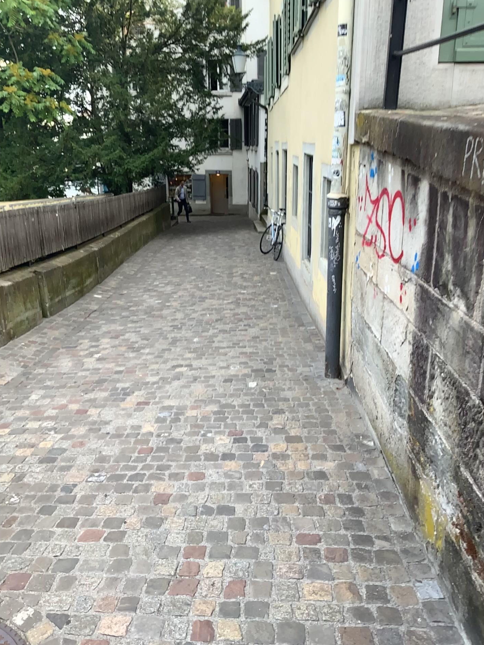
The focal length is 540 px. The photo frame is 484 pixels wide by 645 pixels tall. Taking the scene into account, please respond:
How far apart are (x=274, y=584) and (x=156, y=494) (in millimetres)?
853

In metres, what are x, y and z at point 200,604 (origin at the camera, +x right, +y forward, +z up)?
(-0.15, 1.99, -1.02)

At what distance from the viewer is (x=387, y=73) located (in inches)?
133

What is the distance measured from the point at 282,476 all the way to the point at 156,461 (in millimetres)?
716

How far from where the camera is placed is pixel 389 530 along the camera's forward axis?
2.38m

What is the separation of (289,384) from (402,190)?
195 centimetres

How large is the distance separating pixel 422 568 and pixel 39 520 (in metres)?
1.69

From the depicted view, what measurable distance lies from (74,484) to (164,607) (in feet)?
3.46

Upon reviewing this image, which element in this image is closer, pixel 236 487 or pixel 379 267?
pixel 236 487

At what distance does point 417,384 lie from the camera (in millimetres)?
2350

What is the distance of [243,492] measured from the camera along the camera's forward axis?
272cm

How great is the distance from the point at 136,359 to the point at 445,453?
337 centimetres

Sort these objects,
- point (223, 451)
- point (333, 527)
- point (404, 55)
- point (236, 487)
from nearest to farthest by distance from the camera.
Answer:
1. point (333, 527)
2. point (236, 487)
3. point (223, 451)
4. point (404, 55)

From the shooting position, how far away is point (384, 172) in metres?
3.02

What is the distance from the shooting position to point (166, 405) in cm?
384

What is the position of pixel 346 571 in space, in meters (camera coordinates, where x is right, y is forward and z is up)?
(0.41, 2.14, -0.97)

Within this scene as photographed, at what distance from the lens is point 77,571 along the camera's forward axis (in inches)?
86.5

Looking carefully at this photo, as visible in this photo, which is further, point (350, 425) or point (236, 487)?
point (350, 425)

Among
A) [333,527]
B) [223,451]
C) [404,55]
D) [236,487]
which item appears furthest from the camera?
[404,55]

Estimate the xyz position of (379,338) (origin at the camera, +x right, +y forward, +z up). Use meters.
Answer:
(0.79, 3.15, -0.09)

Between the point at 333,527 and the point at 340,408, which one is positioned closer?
the point at 333,527

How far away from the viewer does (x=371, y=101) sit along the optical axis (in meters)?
3.43

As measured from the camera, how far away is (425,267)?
7.35 ft
